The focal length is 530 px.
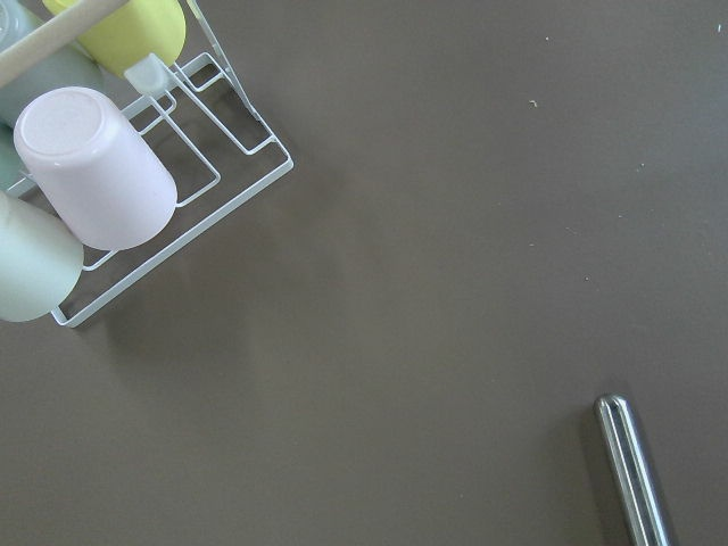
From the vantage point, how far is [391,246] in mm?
428

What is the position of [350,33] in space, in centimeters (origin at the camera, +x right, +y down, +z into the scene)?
(-1.2, -21.7, 47.2)

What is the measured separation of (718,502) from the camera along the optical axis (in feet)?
1.224

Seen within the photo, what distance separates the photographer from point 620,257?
0.415m

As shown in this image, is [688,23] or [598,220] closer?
[598,220]

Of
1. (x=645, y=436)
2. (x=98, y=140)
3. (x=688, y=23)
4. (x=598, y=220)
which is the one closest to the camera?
(x=98, y=140)

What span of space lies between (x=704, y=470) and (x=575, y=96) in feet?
1.007

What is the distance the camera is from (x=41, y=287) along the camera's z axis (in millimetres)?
331

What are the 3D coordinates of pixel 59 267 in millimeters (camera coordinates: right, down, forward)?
(-195, -5, 338)

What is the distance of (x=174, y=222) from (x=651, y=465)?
40.9 centimetres

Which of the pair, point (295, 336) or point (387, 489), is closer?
point (387, 489)

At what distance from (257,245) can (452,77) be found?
22.0 cm

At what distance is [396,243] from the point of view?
1.404ft

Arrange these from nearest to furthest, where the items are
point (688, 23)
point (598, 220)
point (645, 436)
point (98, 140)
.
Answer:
point (98, 140), point (645, 436), point (598, 220), point (688, 23)

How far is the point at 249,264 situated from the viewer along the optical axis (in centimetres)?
43.2

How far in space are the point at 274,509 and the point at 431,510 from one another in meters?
0.115

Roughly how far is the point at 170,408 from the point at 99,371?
0.218ft

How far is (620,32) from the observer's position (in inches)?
17.97

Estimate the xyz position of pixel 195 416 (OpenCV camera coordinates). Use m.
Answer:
(-0.131, 0.109, 0.408)

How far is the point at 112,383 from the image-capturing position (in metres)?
0.418

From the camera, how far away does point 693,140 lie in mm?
431

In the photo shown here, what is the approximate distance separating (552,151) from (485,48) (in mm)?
111
